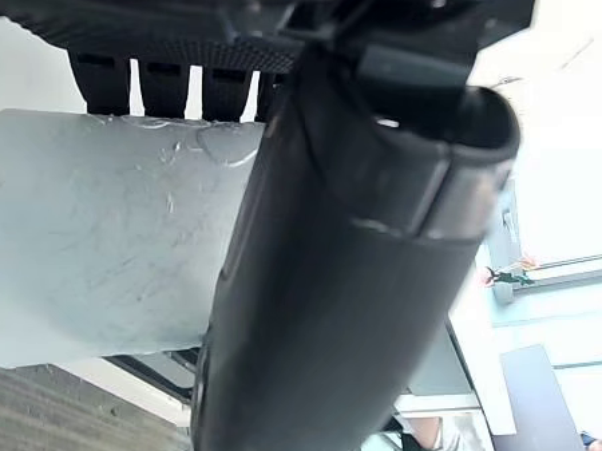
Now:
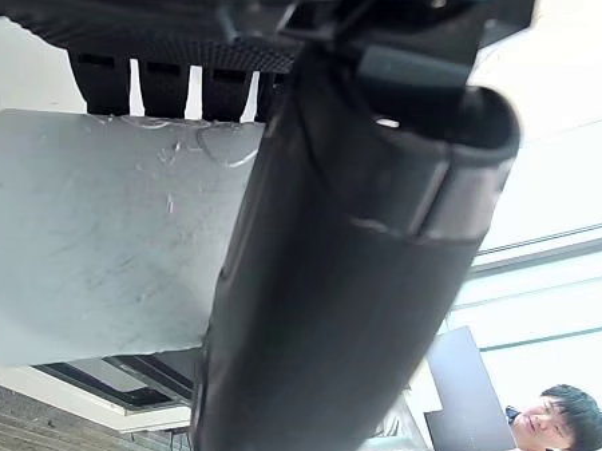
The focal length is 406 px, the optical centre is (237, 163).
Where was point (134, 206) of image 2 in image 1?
moved
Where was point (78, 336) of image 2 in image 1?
moved
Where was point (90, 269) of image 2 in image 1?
moved
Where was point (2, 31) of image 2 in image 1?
hidden
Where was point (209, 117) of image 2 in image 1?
on the gripper
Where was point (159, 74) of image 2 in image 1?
on the gripper
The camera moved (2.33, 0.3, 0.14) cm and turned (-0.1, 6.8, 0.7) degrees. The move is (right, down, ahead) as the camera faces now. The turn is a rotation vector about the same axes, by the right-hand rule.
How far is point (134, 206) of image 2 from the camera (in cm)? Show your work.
Same point in image 1: it moved, so can't triangulate
Depth ≈ 10.0 cm
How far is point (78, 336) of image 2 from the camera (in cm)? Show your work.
Same point in image 1: it moved, so can't triangulate
Depth ≈ 9.8 cm
